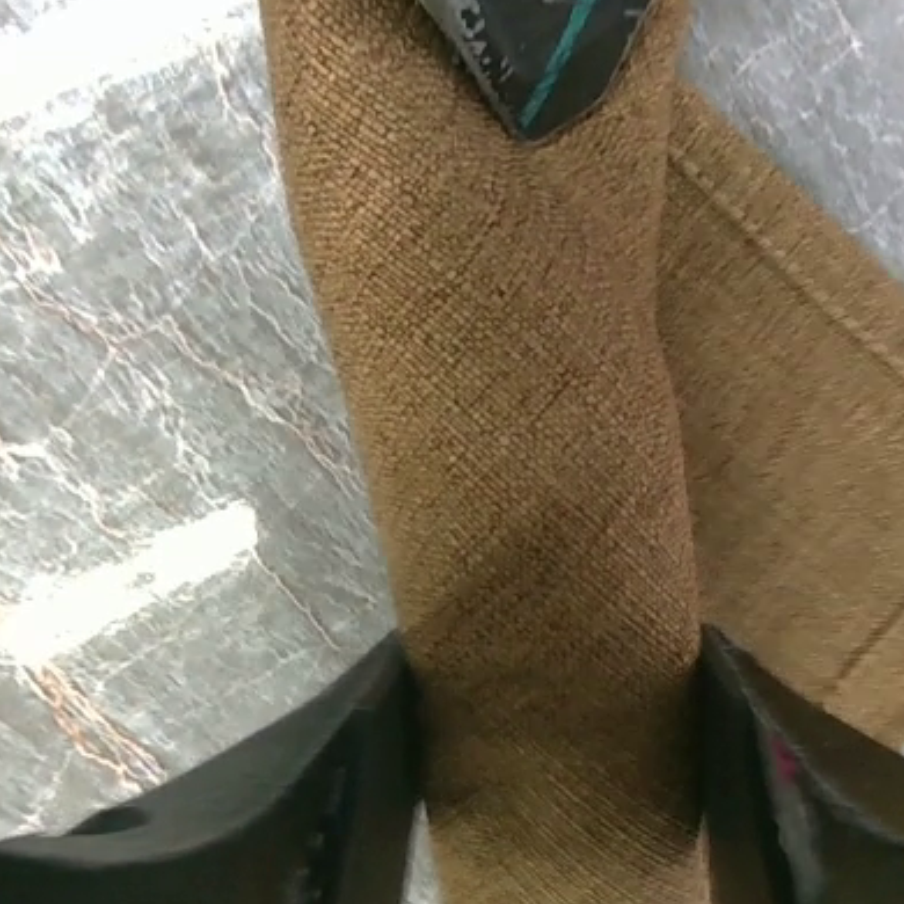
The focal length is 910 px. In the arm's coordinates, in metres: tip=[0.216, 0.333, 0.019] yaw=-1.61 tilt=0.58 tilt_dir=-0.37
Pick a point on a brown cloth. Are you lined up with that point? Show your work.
Brown cloth: pixel (631, 378)
Where the gripper would land: (556, 648)
Gap right in the image ≈ 0.007 m
Gap up in the image ≈ 0.046 m
Image right, in the arm's axes = (cos(yaw), sin(yaw)) = (cos(-1.61), sin(-1.61)) = (-0.039, -0.999)
Image up, in the arm's axes = (-sin(yaw), cos(yaw)) = (0.999, -0.039)
Move = gap right * image right + gap up * image up = 0.007 * (-0.039, -0.999) + 0.046 * (0.999, -0.039) = (0.046, -0.009) m
Goal = tip + move = (0.216, 0.333) + (0.046, -0.009) = (0.262, 0.324) m
Length of the move = sqrt(0.046^2 + (-0.009)^2) = 0.047 m
Lined up (within 0.02 m)? 0.047 >= 0.02, so no
